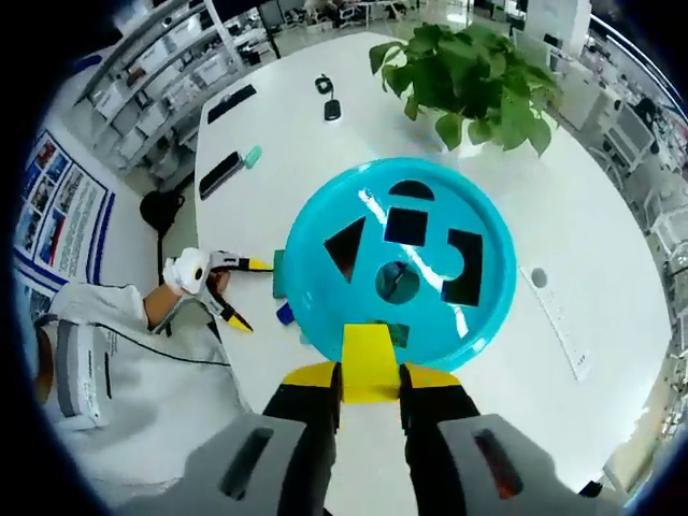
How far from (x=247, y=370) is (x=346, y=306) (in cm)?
32.1

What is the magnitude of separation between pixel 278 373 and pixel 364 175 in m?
0.347

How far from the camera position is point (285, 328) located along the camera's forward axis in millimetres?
370

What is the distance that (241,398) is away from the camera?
395 millimetres

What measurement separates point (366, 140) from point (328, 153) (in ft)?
0.313

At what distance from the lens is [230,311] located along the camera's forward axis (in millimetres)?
362

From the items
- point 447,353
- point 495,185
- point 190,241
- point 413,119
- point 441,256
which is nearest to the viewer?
point 447,353

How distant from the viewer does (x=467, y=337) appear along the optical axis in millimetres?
153

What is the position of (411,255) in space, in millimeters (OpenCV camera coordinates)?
(40, -6, 181)

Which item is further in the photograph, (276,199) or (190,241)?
(190,241)

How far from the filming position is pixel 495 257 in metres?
0.170

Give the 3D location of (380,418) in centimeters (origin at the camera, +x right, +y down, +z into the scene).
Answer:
(2.9, 25.2, 30.1)

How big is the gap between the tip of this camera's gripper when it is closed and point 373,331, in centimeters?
1.8

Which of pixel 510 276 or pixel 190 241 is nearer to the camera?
pixel 510 276

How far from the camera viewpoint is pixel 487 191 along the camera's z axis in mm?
399

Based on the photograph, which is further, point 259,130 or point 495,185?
point 259,130

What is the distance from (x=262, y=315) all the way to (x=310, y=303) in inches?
10.25

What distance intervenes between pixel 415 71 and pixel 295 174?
1.133ft

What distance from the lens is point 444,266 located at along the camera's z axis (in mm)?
175

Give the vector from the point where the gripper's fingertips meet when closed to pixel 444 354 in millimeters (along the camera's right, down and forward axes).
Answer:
(50, 13, 23)

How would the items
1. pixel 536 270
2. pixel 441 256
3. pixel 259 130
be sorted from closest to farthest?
pixel 441 256 → pixel 536 270 → pixel 259 130

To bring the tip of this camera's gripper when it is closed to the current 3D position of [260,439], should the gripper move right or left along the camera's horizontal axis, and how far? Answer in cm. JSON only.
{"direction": "left", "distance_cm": 4.1}

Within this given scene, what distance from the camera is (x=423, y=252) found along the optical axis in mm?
181

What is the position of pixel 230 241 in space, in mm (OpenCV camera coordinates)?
(-299, -49, 450)

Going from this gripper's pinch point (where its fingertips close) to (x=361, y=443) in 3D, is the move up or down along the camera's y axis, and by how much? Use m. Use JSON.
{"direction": "down", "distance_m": 0.248}

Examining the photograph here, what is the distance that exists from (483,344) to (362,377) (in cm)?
10.1

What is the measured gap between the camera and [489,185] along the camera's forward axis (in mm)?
403
